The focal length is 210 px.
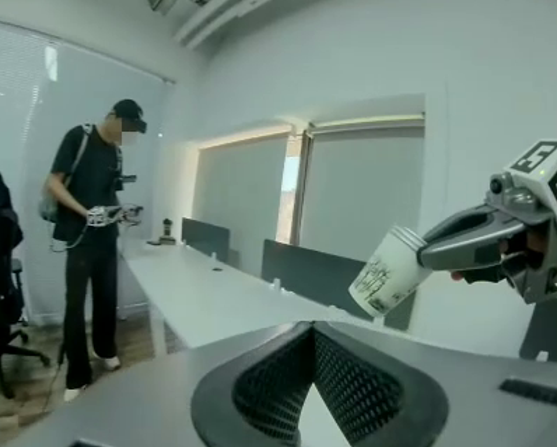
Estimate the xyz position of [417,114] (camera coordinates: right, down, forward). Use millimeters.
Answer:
(679, -555, 846)

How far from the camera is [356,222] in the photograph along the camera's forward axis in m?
1.079

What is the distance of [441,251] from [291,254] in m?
0.880

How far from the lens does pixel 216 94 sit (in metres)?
1.815

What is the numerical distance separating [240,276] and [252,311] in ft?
1.445

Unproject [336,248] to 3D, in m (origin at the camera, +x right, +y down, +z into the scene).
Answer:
(0.323, 0.143, 1.147)

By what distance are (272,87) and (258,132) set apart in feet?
1.127

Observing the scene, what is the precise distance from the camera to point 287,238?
1.382 meters

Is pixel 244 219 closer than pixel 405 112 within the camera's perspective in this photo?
No

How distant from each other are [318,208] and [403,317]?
0.764 meters

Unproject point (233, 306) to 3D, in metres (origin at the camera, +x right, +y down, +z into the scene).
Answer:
(-0.195, 0.344, 0.858)

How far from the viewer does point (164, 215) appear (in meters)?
2.038

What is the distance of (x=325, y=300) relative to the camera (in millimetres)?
889

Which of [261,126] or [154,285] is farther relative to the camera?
[261,126]

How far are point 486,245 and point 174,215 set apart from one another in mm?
2351

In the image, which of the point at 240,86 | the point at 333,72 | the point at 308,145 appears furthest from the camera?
the point at 240,86

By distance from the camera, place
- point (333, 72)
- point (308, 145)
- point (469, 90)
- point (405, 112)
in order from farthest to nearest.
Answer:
point (308, 145)
point (333, 72)
point (405, 112)
point (469, 90)

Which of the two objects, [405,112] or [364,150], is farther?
[364,150]

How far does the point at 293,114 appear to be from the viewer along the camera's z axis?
119.5 centimetres

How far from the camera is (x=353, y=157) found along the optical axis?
110.4 cm

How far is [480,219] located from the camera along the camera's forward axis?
16.9 cm

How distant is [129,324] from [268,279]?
1.568 metres

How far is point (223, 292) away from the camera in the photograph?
0.991 m
